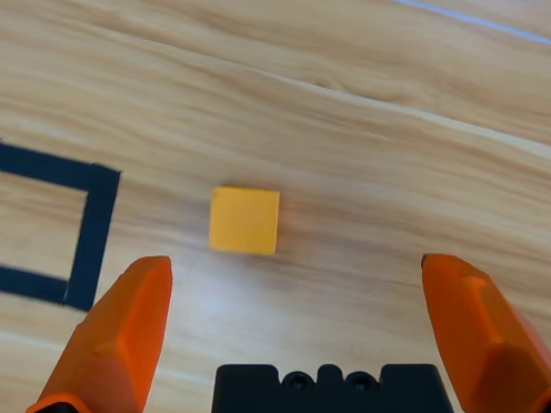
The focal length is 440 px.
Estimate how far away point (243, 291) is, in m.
0.306
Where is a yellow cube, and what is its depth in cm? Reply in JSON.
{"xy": [243, 213], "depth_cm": 26.1}
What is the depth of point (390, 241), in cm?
30.5
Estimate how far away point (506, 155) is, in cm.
29.9
